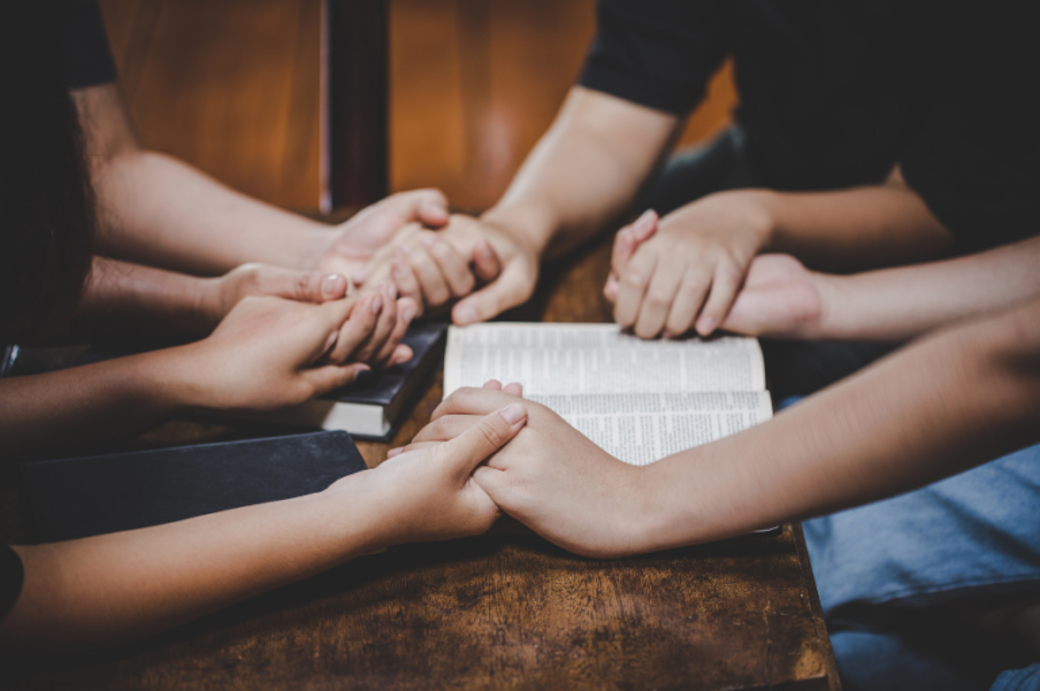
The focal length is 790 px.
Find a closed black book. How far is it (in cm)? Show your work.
Position in the image: (179, 481)
Opposite edges: (30, 506), (360, 457)
Size in the image = √((360 - 30)² + (506 - 457)²) = 334 px
Actual size ≈ 19.6 cm
Distance = focal length × actual size / size in the image = 790 × 19.6 / 334 = 46.4 cm
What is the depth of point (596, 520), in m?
0.448
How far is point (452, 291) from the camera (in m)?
0.657
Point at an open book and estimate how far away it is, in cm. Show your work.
Position in the image: (620, 382)
Opposite edges: (447, 352), (772, 409)
Size in the image = √((772 - 447)² + (409 - 352)²) = 330 px
Actual size ≈ 23.6 cm
Distance = focal length × actual size / size in the image = 790 × 23.6 / 330 = 56.5 cm
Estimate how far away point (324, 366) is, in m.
0.553
